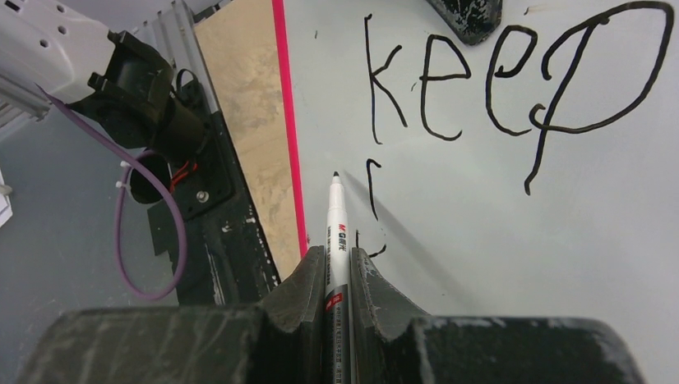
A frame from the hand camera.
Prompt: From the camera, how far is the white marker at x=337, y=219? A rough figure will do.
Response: 151 millimetres

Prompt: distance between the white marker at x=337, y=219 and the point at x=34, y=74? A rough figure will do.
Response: 298 millimetres

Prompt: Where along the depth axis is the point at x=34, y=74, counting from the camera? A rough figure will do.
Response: 286 millimetres

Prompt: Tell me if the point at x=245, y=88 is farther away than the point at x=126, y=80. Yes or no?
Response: Yes

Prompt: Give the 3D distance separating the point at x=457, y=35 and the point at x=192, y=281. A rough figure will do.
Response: 348 millimetres

